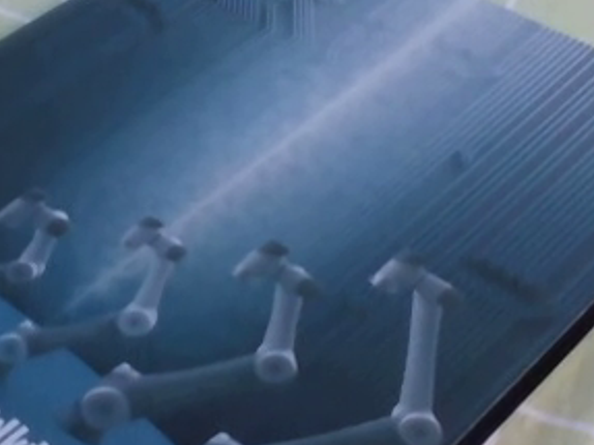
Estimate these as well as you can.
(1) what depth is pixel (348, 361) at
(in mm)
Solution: Around 360 millimeters
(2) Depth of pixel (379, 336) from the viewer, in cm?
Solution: Around 36.8 centimeters
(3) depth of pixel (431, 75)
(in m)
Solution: Around 0.450 meters
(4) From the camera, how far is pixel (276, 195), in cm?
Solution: Around 40.0 centimeters
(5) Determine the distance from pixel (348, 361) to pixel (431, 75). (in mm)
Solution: Around 132 millimeters
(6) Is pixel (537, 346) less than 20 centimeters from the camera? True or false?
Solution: False
